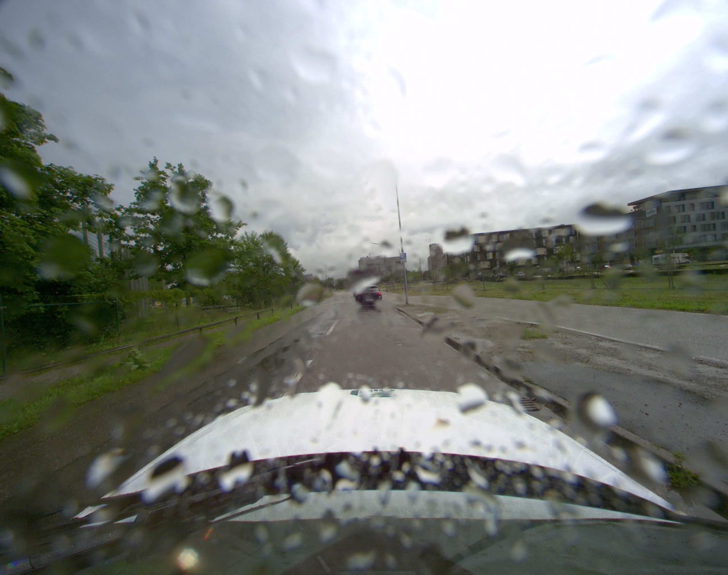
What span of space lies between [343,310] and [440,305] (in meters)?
5.44

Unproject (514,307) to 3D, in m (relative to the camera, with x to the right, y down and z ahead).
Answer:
(5.75, 0.84, 10.76)

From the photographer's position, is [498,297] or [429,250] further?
[429,250]

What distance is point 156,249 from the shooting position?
18759 millimetres

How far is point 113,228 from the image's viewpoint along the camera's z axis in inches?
671

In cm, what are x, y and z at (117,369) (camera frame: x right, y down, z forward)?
(-530, 174, 574)

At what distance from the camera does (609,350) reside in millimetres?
4705

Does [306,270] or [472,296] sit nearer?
[472,296]

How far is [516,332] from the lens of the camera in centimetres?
673

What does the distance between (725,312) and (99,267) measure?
19710 mm

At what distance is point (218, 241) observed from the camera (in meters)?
16.4

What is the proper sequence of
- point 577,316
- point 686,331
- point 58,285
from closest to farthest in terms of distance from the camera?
1. point 686,331
2. point 577,316
3. point 58,285

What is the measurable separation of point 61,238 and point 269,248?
23314 millimetres

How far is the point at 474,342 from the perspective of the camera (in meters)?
6.25

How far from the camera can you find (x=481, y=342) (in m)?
6.11

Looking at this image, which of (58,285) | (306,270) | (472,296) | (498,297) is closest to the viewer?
(58,285)

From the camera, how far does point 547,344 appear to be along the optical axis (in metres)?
5.53

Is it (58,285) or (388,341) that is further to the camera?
(58,285)

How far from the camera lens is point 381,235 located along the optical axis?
18.5 metres

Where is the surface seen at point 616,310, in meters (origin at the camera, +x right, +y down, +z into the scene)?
(7.04, 0.70, 7.76)

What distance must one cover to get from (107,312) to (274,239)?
85.8 feet

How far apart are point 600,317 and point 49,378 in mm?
12674

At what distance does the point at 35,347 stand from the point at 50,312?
1224 millimetres
